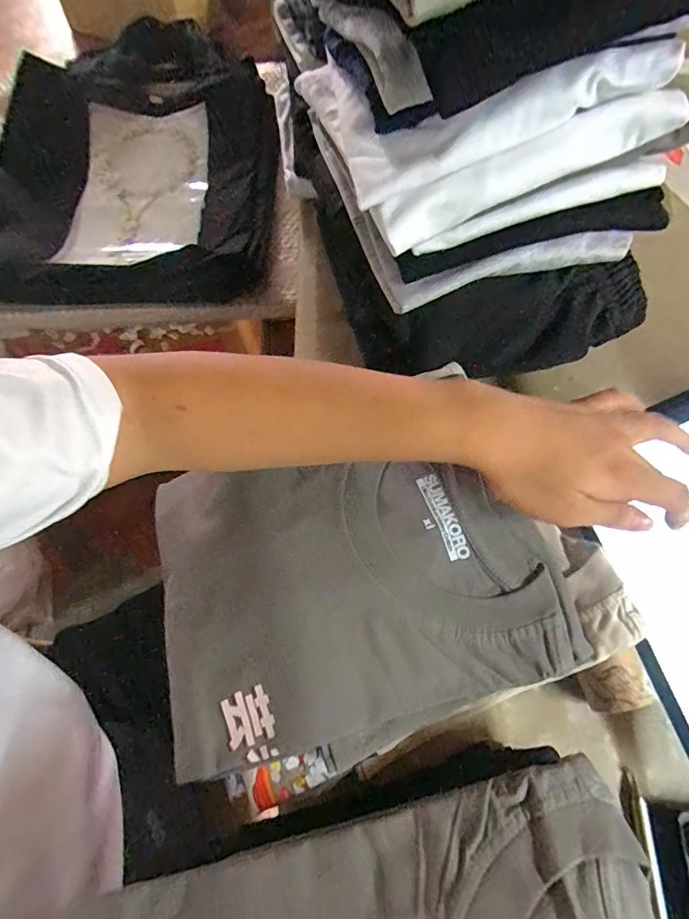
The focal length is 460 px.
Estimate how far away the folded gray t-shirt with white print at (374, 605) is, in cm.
31.5
